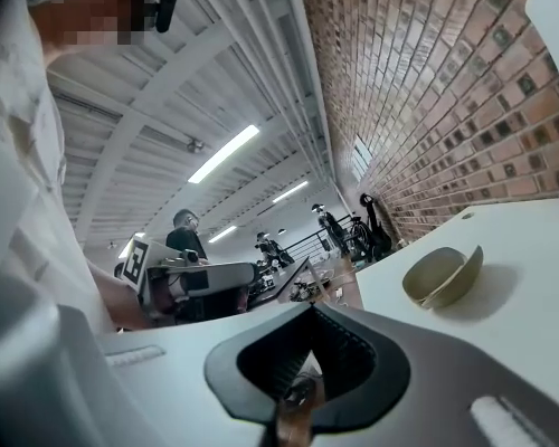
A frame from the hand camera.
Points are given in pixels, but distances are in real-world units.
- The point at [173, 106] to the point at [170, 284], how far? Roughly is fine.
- Somewhere around 231 centimeters.
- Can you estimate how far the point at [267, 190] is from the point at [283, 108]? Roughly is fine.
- 265 centimeters or so.
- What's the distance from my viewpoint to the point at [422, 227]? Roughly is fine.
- Maybe 104 centimeters.
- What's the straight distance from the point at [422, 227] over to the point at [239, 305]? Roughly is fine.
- Roughly 144 centimeters.
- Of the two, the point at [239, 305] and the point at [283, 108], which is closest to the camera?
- The point at [239, 305] sits closer.
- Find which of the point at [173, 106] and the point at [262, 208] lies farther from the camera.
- The point at [262, 208] lies farther out.
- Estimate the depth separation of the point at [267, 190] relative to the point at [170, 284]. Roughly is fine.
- 438 centimeters, approximately.
